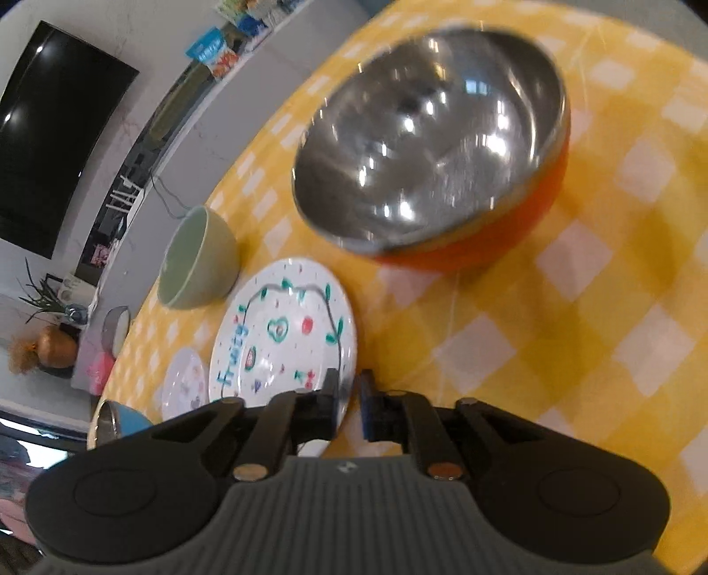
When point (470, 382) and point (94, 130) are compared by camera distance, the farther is point (94, 130).
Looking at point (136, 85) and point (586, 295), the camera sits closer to point (586, 295).
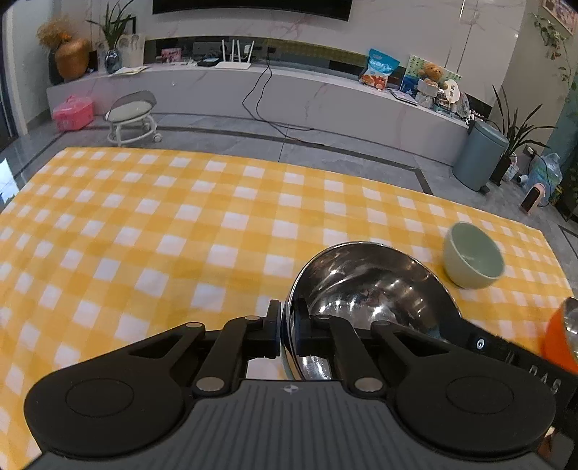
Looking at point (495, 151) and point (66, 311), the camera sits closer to point (66, 311).
